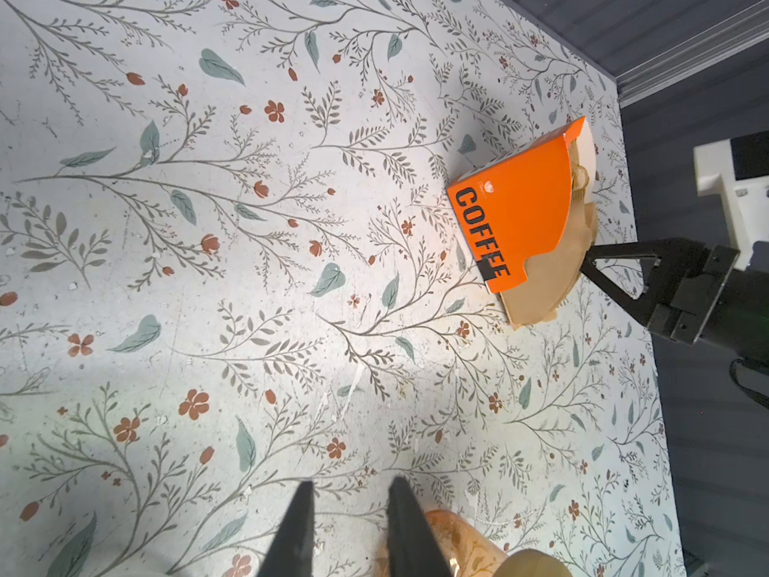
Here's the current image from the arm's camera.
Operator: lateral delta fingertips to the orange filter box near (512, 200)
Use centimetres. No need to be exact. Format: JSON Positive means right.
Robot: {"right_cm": 14}
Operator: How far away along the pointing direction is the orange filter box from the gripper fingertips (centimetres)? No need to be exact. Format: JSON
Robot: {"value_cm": 27}
